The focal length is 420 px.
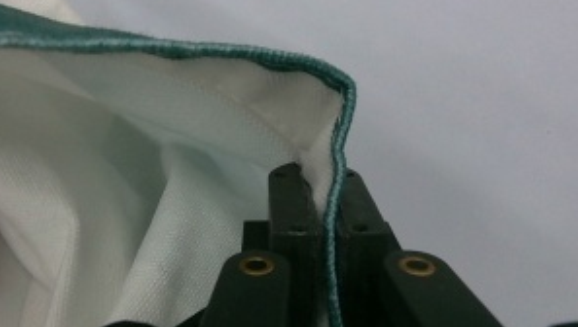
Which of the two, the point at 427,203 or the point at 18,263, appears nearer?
the point at 18,263

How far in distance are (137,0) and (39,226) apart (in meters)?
0.121

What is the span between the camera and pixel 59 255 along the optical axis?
121mm

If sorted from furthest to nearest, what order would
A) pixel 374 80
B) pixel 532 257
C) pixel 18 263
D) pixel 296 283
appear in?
pixel 374 80, pixel 532 257, pixel 18 263, pixel 296 283

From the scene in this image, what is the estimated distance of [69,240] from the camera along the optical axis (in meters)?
0.121

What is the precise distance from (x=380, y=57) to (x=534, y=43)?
79mm

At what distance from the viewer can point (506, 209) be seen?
0.173m

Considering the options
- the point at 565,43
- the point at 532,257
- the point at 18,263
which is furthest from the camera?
the point at 565,43

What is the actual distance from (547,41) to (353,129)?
0.115 metres

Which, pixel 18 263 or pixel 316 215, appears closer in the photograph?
pixel 316 215

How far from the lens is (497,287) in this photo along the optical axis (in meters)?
0.160

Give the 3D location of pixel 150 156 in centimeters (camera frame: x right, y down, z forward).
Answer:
(-5.5, -0.3, 16.6)

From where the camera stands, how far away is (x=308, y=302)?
0.080 meters

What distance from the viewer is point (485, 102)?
7.63 inches

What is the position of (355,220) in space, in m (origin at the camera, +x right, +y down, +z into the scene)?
(0.013, 0.011, 0.081)

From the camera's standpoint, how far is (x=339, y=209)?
0.285 ft

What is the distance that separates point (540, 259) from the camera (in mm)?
166

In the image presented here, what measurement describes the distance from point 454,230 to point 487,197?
0.022 metres

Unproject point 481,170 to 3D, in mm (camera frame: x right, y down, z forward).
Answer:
(80, 3, 179)

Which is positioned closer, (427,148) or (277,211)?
(277,211)

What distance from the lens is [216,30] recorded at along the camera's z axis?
0.195m
